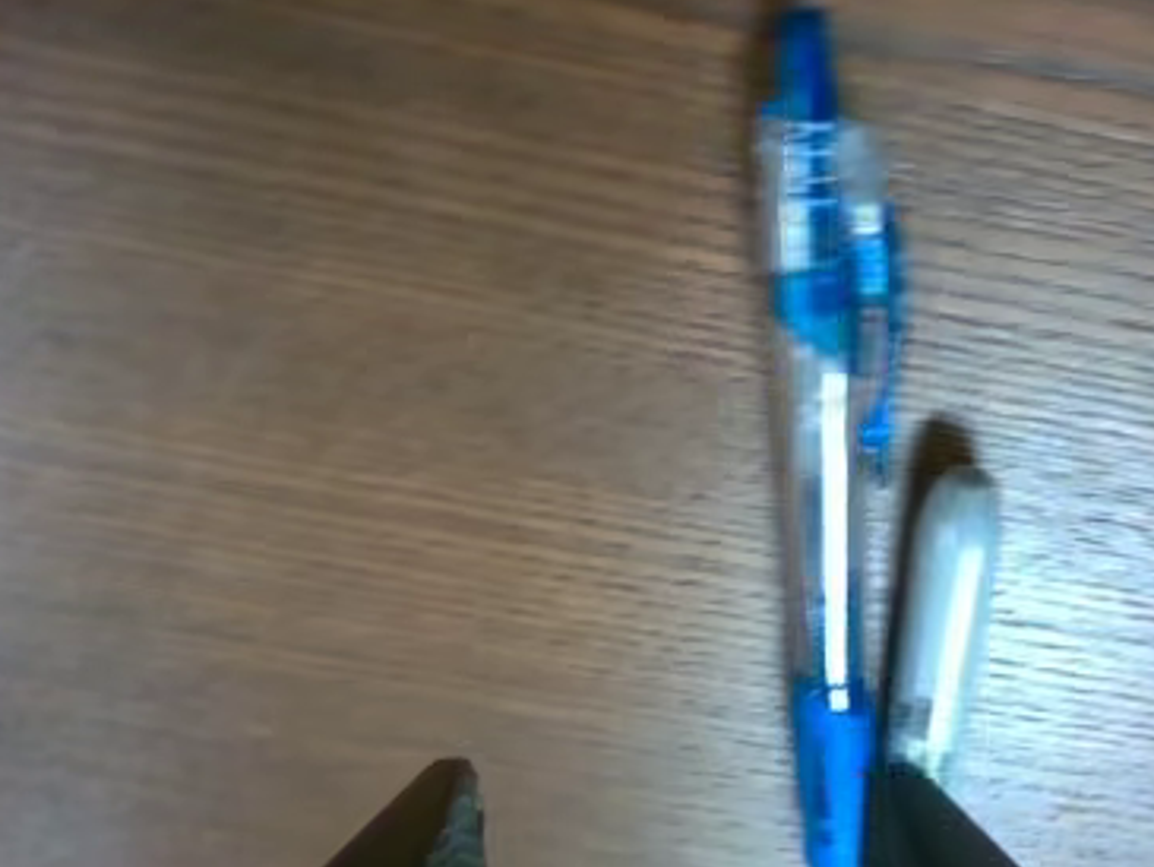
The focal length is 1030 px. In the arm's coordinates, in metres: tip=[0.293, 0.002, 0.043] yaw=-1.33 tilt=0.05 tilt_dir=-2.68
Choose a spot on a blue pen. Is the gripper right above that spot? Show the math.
Blue pen: pixel (820, 501)
Going straight down, the gripper lands at: (674, 506)
Offset right in the image ~ 0.019 m
Offset up in the image ~ 0.003 m
Image right, in the arm's axes = (cos(yaw), sin(yaw)) = (cos(-1.33), sin(-1.33)) = (0.238, -0.971)
Image up, in the arm's axes = (-sin(yaw), cos(yaw)) = (0.971, 0.238)
Move = offset right * image right + offset up * image up = 0.019 * (0.238, -0.971) + 0.003 * (0.971, 0.238) = (0.007, -0.018) m
Target = tip + move = (0.293, 0.002) + (0.007, -0.018) = (0.300, -0.016) m
Distance to move = sqrt(0.007**2 + (-0.018)**2) = 0.019 m
Lined up (within 0.02 m)? 0.019 < 0.02, so yes
